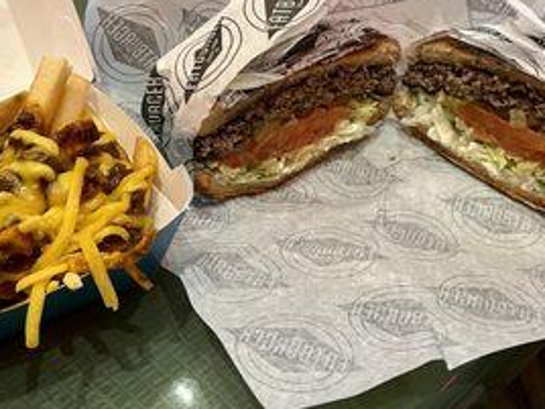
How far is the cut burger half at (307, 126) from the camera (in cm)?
45.6
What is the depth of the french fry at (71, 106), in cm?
41.5
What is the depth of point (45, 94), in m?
0.402
